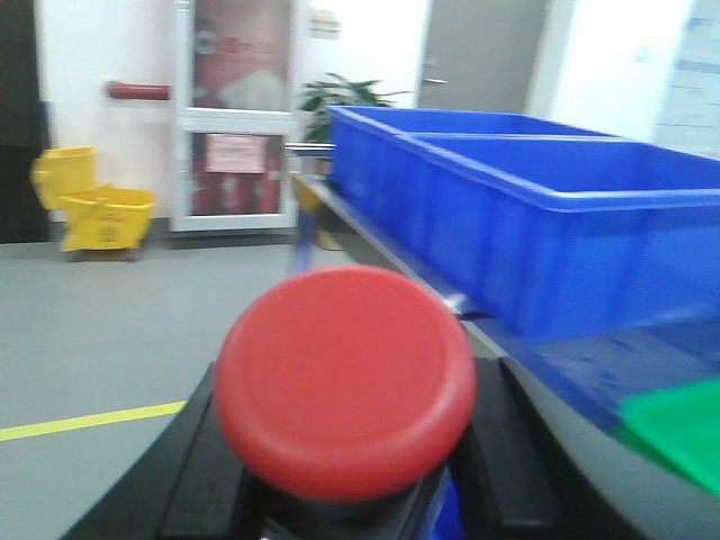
> How do point (x=650, y=509) and point (x=367, y=360) compare, which is closer to the camera?
Point (x=650, y=509) is closer to the camera.
> How do point (x=158, y=473) and point (x=25, y=475) compare, which is closer to the camera?
Point (x=158, y=473) is closer to the camera.
> How do point (x=538, y=187) and the large round red button located at (x=345, y=377) compare, which is closer to the camera?
The large round red button located at (x=345, y=377) is closer to the camera.
> How do point (x=632, y=291) and point (x=461, y=439) compare, which is closer to the camera?
Point (x=461, y=439) is closer to the camera.
> Using depth, how far is the large round red button located at (x=345, y=377) from point (x=538, y=187)? Round it.
About 52 cm apart.
